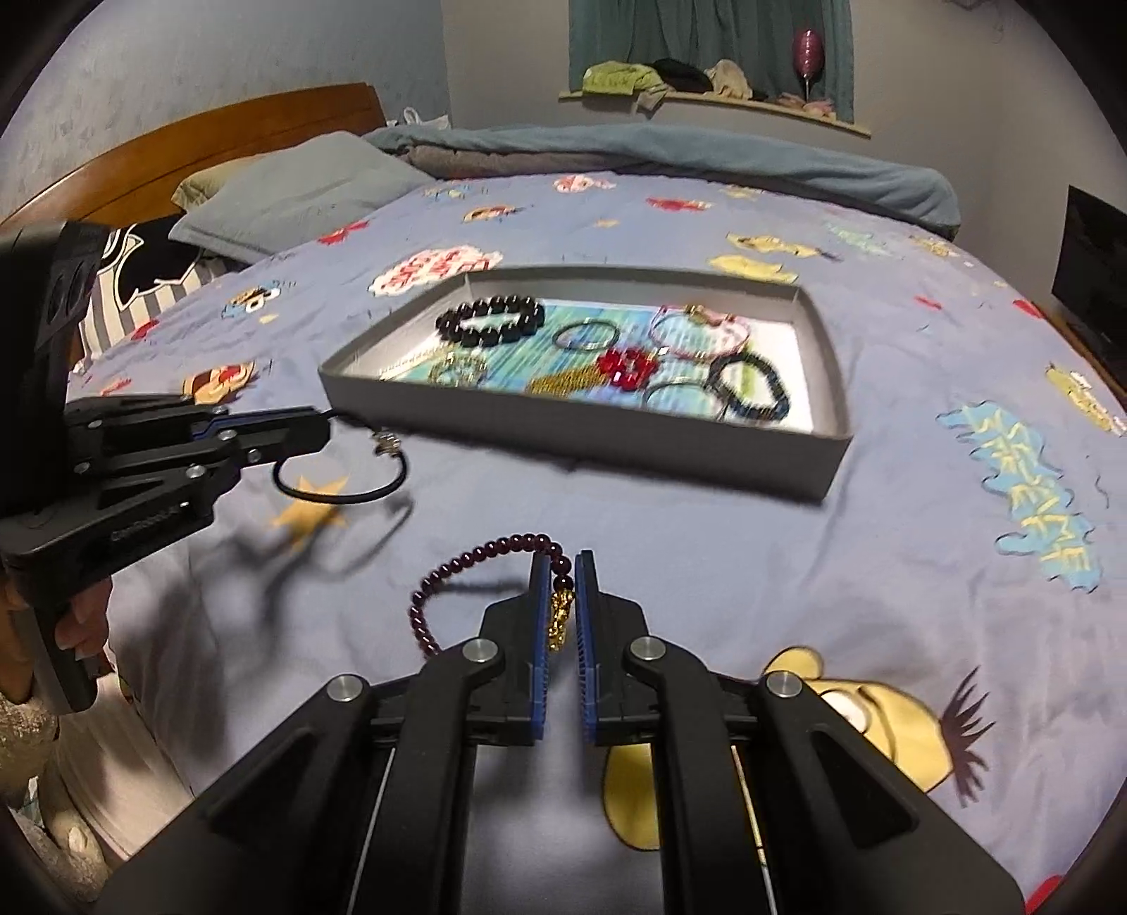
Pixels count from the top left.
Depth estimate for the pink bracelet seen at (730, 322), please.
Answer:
28.8 cm
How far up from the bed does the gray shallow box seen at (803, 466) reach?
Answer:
3.2 cm
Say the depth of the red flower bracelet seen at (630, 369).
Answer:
25.8 cm
